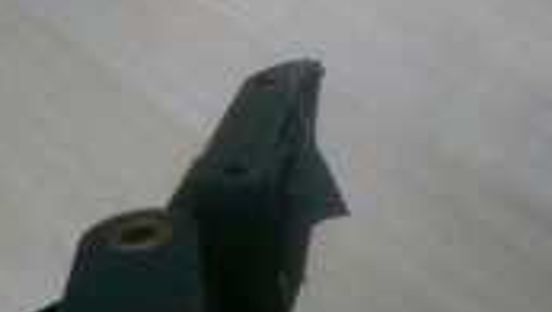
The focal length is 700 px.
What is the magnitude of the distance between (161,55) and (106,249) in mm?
116

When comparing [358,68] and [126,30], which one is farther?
[126,30]

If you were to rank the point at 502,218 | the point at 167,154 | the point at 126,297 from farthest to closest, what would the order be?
1. the point at 167,154
2. the point at 502,218
3. the point at 126,297

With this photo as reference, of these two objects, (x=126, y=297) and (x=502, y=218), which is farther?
(x=502, y=218)

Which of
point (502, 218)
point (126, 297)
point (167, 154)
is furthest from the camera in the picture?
point (167, 154)

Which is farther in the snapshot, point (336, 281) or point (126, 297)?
point (336, 281)

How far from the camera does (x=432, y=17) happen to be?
16.1 cm

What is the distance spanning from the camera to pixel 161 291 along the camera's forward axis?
65 millimetres

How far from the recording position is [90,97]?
0.608 feet

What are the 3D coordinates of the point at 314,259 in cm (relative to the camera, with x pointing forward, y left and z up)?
(16.0, -0.9, -2.3)

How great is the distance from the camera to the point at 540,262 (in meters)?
0.145

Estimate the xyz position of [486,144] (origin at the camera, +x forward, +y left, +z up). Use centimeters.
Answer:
(15.2, -4.7, 0.2)

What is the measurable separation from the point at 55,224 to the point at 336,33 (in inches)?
3.24

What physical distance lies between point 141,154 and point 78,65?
3.1 centimetres

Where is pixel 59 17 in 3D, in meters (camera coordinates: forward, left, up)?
(0.193, 0.057, 0.038)

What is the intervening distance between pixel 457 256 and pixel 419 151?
0.025 meters

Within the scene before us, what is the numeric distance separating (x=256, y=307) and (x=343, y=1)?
4.23 inches

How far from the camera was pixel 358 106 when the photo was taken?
0.163 meters

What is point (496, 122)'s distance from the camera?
0.498 ft

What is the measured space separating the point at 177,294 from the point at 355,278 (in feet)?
0.319

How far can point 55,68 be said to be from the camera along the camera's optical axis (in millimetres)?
190

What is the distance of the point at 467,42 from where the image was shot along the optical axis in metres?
0.157

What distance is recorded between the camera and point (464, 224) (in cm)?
15.1
